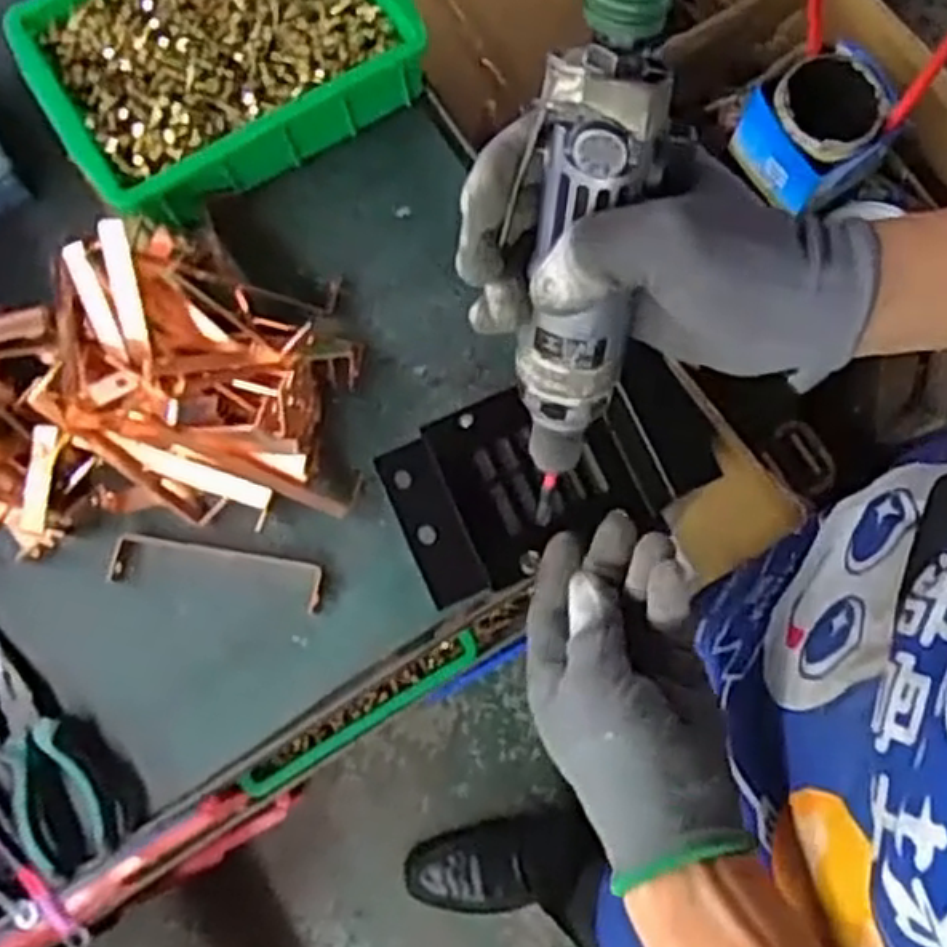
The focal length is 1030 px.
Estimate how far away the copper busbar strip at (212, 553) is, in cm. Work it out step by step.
Edges: (110, 555), (326, 589)
Physical size ~ 14.1 cm
Size in the image = sqrt((326 - 110)**2 + (589 - 555)**2) = 219 px
Depth = focal length * physical size / size in the image = 1030 * 14.1 / 219 = 66.3 cm
